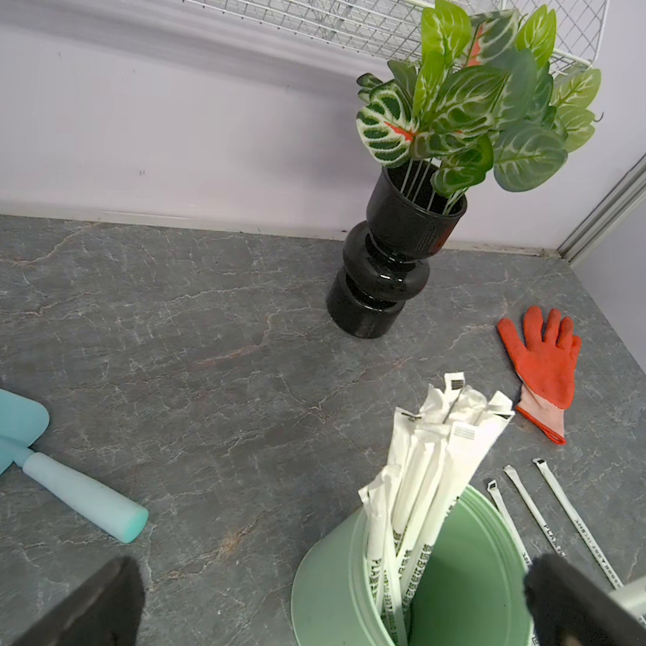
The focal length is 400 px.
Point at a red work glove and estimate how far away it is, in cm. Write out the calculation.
Position in the image: (545, 358)
Endpoints: (532, 306), (565, 443)
Size in the image = √((565 − 532)² + (443 − 306)²) = 141 px
Actual size ≈ 21.0 cm
Distance from the camera = focal length × actual size ÷ size in the image = 400 × 21.0 ÷ 141 = 59.6 cm
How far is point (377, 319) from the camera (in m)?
0.473
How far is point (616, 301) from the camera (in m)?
0.731
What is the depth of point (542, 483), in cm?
46.7
